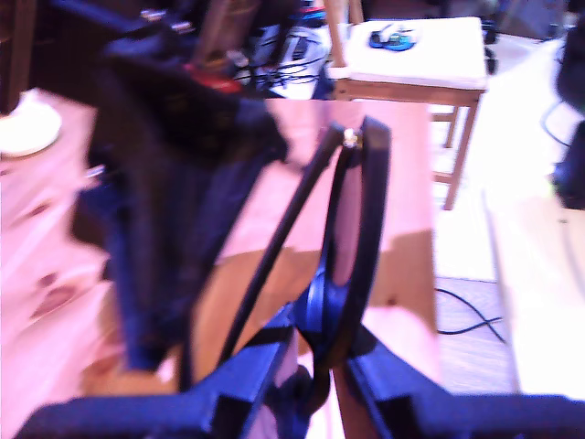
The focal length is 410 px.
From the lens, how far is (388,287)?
13.14 inches

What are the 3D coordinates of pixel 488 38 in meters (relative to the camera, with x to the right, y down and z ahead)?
(1.060, -1.037, 2.323)

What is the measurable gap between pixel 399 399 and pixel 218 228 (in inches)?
3.19

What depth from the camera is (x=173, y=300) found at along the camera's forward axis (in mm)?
116

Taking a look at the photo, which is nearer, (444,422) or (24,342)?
(444,422)

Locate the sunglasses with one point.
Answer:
[356, 228]

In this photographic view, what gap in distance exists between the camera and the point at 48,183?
0.465 meters

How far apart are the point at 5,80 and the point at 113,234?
0.272ft

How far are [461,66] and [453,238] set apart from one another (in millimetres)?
564

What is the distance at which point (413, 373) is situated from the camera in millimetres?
87

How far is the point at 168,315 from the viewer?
0.373ft

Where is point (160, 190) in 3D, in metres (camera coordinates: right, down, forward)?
(-0.042, -0.010, 0.127)

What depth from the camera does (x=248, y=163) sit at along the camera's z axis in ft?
0.476

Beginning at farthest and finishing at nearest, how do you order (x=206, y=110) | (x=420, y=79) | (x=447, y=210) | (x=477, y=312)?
(x=447, y=210) → (x=477, y=312) → (x=420, y=79) → (x=206, y=110)

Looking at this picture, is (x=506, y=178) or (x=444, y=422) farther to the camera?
(x=506, y=178)

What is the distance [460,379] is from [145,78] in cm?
114.0

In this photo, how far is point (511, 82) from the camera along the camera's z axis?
205.1 centimetres

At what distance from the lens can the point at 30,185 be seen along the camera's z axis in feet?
1.523
